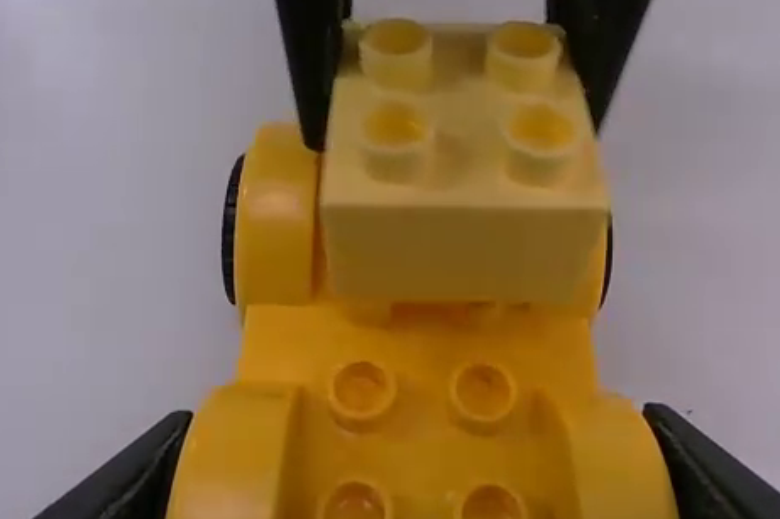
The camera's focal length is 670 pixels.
In the tool frame, the pale yellow block at (466, 222) is offset from the fingertips by 0 centimeters to the right, 4 centimeters up and 0 centimeters back.
